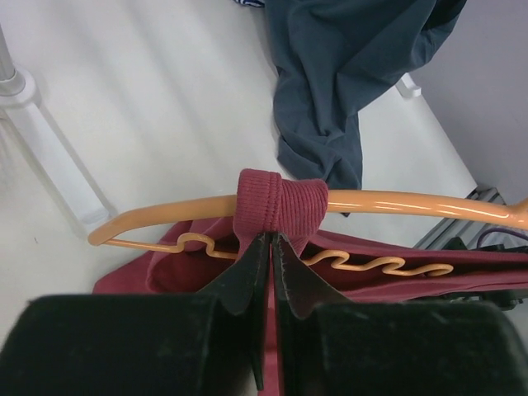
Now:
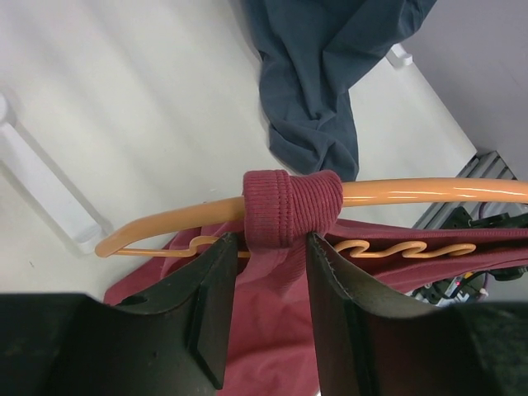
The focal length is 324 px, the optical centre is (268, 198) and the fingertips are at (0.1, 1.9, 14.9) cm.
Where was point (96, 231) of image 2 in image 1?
[103, 215]
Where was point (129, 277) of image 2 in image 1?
[119, 270]
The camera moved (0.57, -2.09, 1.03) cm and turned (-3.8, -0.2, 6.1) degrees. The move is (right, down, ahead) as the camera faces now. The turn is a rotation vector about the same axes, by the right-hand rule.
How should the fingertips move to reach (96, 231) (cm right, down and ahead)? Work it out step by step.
Same point in image 1: (103, 215)
Lens distortion: small
With the camera's turn undone = (103, 215) rotated by (3.8, 0.2, -6.1) degrees = (107, 211)
Shift in y = 211 - 231 = -20 px
Pixels from centre = 211 - 198 = 13 px
Depth = (focal length * move down - pixels from centre * move ahead) / shift = (324 * (-2.09) - 13 * 1.03) / (-20) = (-677.16 - 13.39) / (-20) = -690.55 / (-20) = 34.5 cm
Right of the camera: about -18.5 cm
Down from the camera: about 3.5 cm
Offset = (right, down, depth) - fingertips = (-18.5, 3.5, 34.5) - (0.1, 1.9, 14.9) = (-18.6, 1.6, 19.6) cm
If I closed now, would that point be between the fingertips? no
